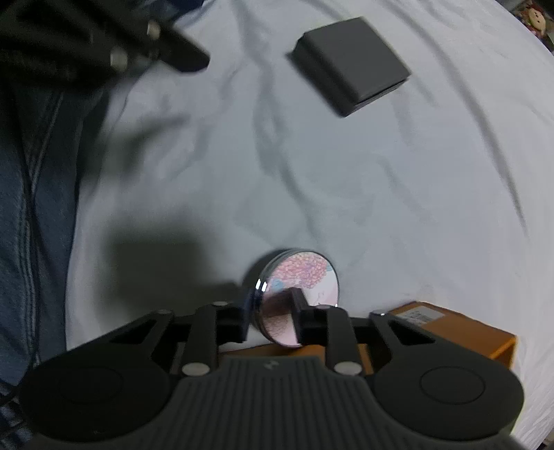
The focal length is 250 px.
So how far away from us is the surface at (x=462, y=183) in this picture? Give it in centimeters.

approx. 19.2 centimeters

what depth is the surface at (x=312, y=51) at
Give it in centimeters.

approx. 14.9 centimeters

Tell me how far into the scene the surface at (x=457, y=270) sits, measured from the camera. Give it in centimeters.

approx. 19.6 centimeters

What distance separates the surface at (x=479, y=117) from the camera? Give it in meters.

approx. 0.193 meters

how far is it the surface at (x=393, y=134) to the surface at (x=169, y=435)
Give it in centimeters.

approx. 22.3 centimeters

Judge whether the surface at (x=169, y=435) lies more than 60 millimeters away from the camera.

no

